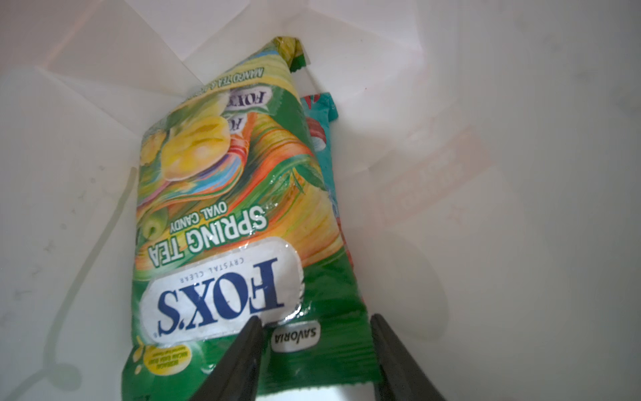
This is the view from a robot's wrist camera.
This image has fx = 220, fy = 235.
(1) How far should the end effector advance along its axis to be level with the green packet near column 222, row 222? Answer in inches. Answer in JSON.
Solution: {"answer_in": 1.2}
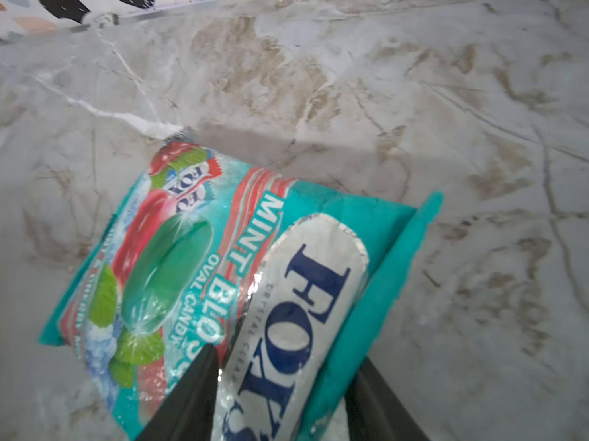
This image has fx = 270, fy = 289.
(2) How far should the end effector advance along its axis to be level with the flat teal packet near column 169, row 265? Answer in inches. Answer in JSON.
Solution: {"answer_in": 1.0}
